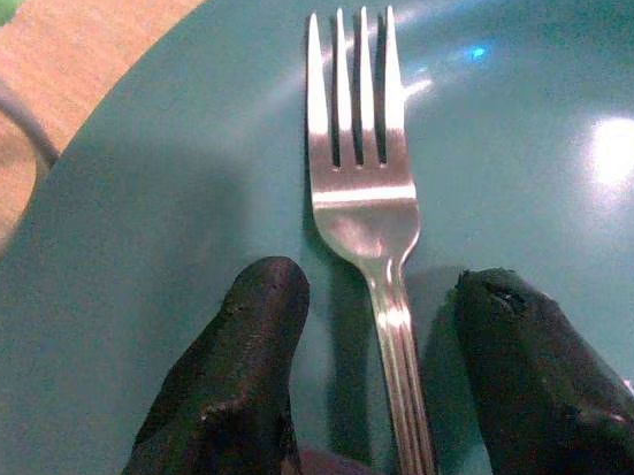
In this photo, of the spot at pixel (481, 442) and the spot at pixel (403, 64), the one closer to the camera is the spot at pixel (481, 442).
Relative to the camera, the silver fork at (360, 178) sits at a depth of 10.8 centimeters.
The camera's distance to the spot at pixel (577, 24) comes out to 10.8 centimeters.
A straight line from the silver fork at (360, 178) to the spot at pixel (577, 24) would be 6.3 centimeters long.
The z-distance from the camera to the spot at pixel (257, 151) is 11.3 centimeters.
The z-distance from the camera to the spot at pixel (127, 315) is 9.9 centimeters.
